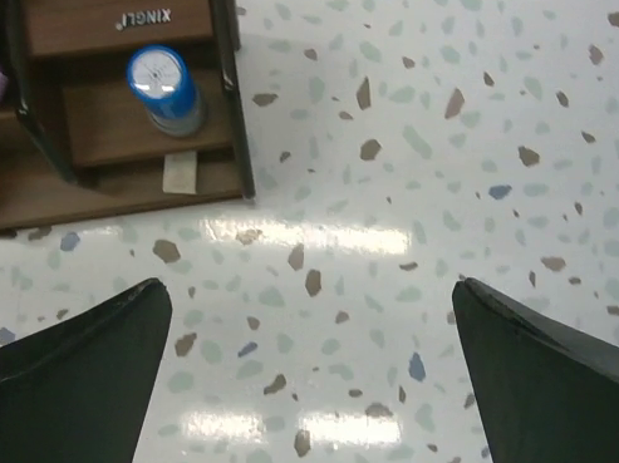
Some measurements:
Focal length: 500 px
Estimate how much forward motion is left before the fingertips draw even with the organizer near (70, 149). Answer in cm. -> 13.2
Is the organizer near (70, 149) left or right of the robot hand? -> left
